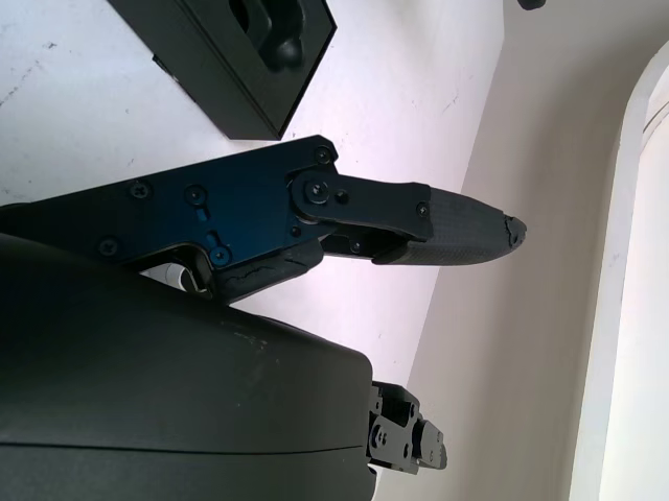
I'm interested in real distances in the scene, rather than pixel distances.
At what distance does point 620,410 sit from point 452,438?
252 millimetres

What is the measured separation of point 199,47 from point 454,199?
0.425ft

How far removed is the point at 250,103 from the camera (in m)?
0.19

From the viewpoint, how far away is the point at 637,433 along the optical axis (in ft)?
1.95

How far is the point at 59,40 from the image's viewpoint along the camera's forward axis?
15.2 cm

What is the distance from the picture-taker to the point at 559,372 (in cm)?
63.7

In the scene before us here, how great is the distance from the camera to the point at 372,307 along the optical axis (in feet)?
1.57

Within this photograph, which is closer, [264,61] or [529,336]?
[264,61]

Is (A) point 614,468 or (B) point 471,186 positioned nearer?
(A) point 614,468

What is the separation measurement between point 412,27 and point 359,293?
29.5 cm

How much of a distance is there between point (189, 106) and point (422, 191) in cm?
15.6

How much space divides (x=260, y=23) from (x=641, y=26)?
3.096 feet

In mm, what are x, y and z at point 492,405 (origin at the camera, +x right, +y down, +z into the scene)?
(237, 244, 646)

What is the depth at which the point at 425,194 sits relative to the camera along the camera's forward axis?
102 mm

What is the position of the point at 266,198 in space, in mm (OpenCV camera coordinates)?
(-16, -11, 87)

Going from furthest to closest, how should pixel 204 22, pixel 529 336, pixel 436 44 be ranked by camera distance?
pixel 529 336 > pixel 436 44 > pixel 204 22

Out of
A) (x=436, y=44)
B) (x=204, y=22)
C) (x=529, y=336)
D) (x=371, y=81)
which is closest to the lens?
(x=204, y=22)

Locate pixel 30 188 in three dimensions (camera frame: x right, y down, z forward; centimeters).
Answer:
(-11.7, -2.4, 15.3)

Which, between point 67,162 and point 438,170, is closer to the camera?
point 67,162

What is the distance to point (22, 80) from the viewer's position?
5.68 inches

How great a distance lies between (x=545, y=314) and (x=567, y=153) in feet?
1.04

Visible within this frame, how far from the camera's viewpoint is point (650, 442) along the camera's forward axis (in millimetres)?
585

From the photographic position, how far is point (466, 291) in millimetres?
721
